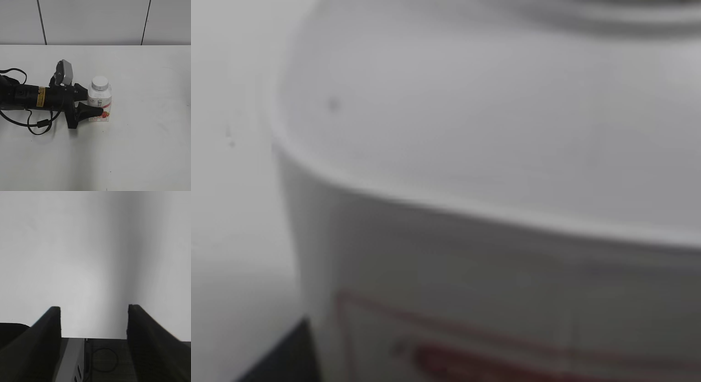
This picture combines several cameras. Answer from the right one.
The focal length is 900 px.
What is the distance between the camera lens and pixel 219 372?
15.5cm

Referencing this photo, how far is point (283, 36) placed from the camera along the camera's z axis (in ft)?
0.71

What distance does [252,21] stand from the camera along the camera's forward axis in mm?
221

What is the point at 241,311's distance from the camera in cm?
16.3

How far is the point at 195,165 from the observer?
18.7 cm

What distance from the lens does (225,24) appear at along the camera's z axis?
22.0 cm
